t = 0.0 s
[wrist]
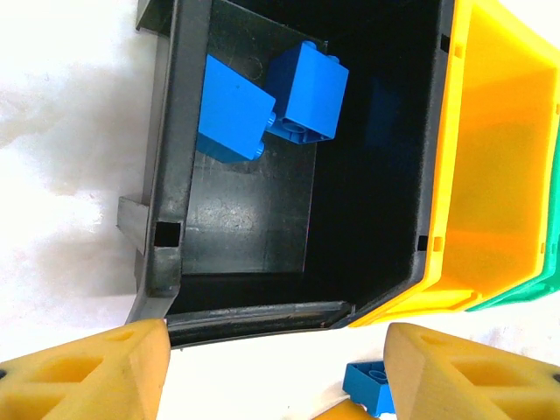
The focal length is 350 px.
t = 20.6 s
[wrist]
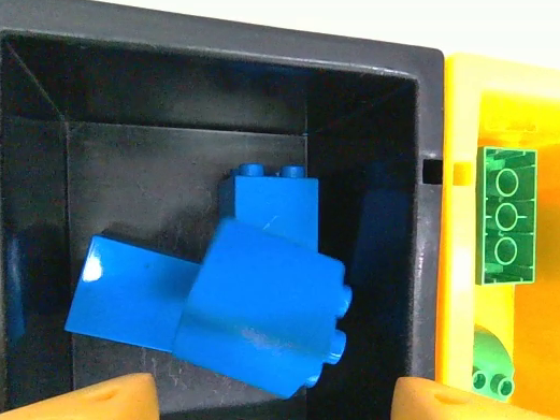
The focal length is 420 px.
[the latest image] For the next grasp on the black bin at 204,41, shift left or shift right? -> Left, judging by the image.
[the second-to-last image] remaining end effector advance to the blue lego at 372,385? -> Estimated 3.3 in.
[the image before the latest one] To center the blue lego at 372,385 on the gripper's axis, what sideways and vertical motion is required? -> The move is 2.5 in right and 5.1 in down.
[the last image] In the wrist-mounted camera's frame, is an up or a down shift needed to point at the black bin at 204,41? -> Move up in the image.
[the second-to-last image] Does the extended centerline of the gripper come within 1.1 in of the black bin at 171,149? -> no
